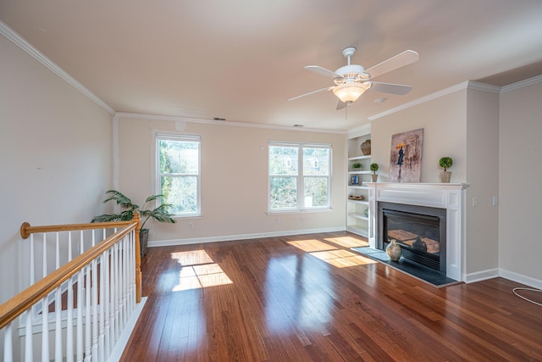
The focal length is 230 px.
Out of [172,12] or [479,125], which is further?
[479,125]

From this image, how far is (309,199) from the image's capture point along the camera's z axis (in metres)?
5.72

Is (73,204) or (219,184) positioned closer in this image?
(73,204)

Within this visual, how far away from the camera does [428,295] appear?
270 centimetres

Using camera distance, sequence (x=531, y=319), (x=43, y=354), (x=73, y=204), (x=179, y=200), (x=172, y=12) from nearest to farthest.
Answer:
(x=43, y=354), (x=172, y=12), (x=531, y=319), (x=73, y=204), (x=179, y=200)

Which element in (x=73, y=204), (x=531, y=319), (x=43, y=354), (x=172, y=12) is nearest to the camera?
(x=43, y=354)

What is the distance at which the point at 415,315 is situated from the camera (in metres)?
2.30

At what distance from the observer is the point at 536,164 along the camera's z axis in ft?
9.41

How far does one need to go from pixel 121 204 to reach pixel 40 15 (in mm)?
3250

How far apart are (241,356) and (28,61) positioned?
3.30 metres

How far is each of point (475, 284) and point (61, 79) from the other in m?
5.68

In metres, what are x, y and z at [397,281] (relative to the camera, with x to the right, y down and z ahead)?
(1.66, 1.32, 3.05)

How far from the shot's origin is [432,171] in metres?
3.45

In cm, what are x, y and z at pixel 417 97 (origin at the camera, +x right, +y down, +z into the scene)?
(223, -126, 352)

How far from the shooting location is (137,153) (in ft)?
14.6

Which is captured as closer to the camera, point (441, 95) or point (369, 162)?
point (441, 95)

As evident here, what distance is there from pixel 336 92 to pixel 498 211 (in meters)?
3.03

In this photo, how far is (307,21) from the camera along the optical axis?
1.83 meters

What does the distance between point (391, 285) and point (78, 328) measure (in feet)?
10.3

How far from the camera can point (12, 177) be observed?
2078mm

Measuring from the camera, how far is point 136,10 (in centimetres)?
173

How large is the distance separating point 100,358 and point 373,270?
3.26 m

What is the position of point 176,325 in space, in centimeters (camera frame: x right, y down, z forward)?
(-88, 134, 217)
